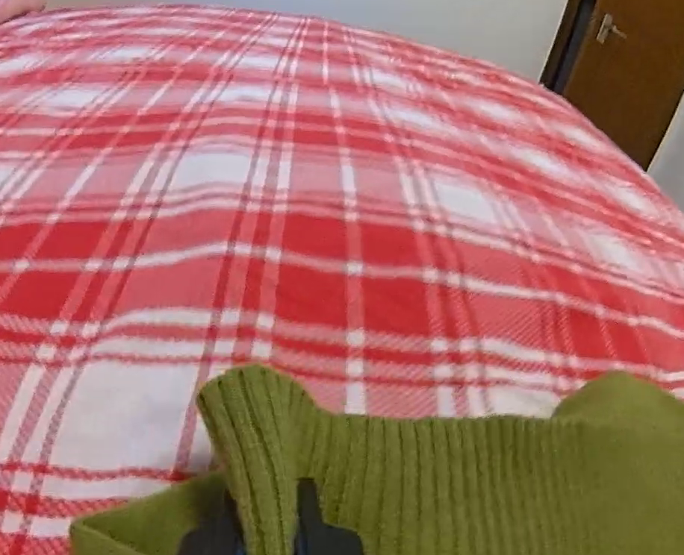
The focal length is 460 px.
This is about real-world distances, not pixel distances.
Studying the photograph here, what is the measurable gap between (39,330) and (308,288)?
0.118 metres

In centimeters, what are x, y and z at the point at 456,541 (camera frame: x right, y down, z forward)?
(3.6, 7.3, 11.3)

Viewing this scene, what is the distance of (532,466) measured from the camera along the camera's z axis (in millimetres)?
139

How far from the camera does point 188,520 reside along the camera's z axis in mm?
106

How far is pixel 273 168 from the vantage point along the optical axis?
0.279 metres

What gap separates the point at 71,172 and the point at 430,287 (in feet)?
0.746

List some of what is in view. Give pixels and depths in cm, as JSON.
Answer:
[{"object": "red plaid bed", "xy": [132, 204], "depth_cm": 23.1}, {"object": "knitted sweater", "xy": [505, 488], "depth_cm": 13.1}]

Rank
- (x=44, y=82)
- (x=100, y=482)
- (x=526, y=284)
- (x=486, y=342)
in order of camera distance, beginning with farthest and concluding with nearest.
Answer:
(x=44, y=82), (x=526, y=284), (x=486, y=342), (x=100, y=482)

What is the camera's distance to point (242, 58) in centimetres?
51.4

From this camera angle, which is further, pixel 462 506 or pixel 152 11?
pixel 152 11

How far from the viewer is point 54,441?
12.3 centimetres

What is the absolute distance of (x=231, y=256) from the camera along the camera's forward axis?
0.206 meters

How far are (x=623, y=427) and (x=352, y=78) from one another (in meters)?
0.478

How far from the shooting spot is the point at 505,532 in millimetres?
116

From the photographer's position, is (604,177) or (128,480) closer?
(128,480)

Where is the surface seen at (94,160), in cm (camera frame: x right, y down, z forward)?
(-15.8, -8.5, 26.6)

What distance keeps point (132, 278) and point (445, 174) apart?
238 mm

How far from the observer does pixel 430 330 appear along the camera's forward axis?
20.2 centimetres
